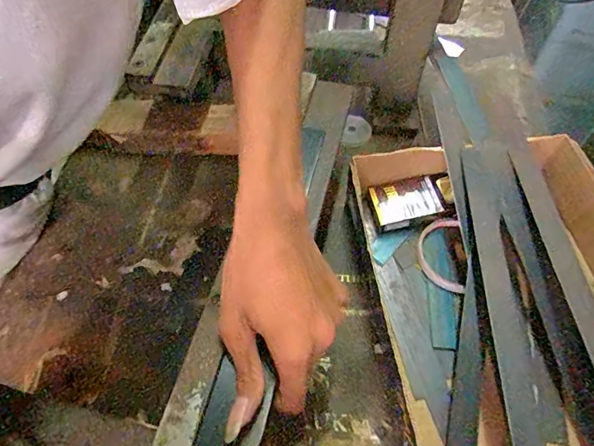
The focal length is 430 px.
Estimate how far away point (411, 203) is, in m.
0.46
